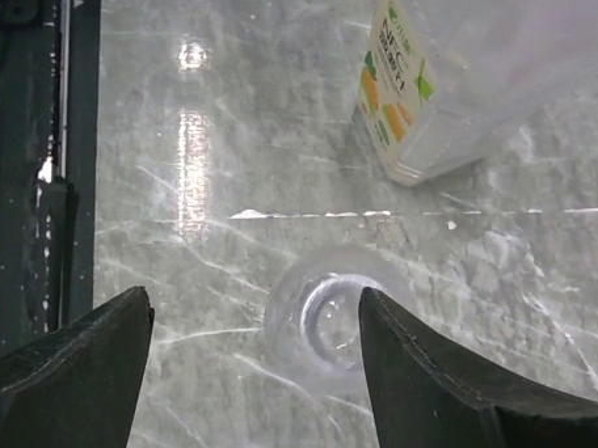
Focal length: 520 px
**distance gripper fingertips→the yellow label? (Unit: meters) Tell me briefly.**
Distance from the fingertips to the yellow label: 0.148 metres.

